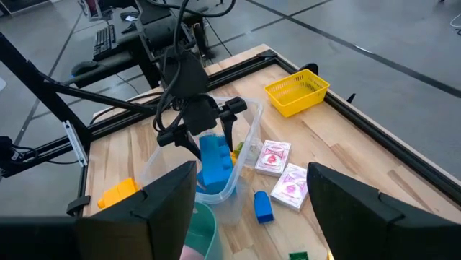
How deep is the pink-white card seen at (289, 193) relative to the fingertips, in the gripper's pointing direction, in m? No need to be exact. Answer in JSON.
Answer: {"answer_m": 0.31}
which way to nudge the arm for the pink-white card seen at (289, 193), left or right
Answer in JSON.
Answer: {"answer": "right"}
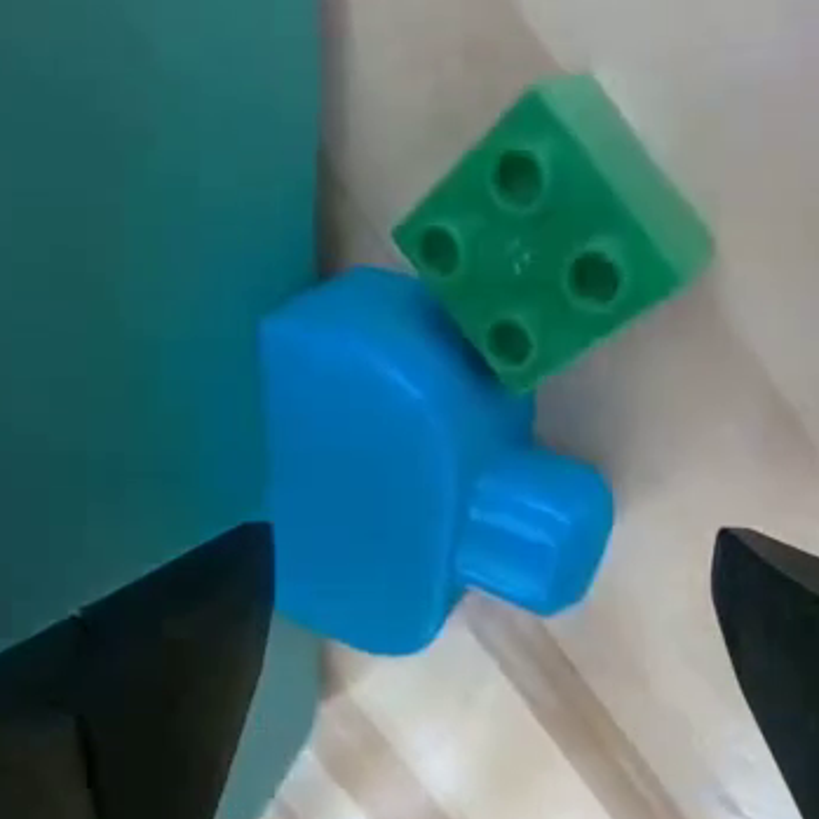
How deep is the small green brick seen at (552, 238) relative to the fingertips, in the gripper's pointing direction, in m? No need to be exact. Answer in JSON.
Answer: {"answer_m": 0.01}
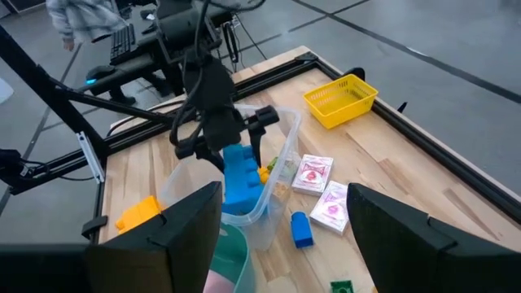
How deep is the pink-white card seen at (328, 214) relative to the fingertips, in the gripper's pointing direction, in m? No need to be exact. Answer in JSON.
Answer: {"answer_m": 0.32}
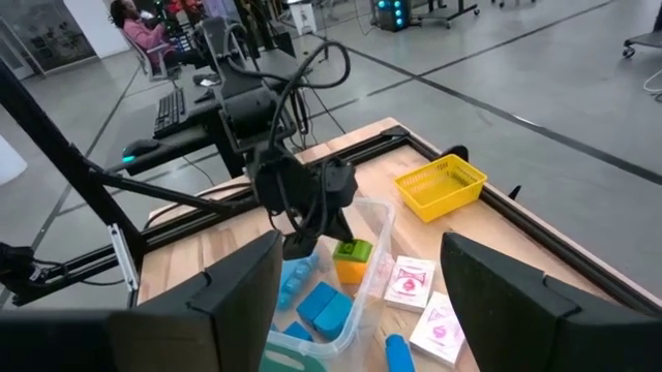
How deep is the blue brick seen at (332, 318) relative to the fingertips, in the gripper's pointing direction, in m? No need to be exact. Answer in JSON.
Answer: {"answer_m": 0.32}
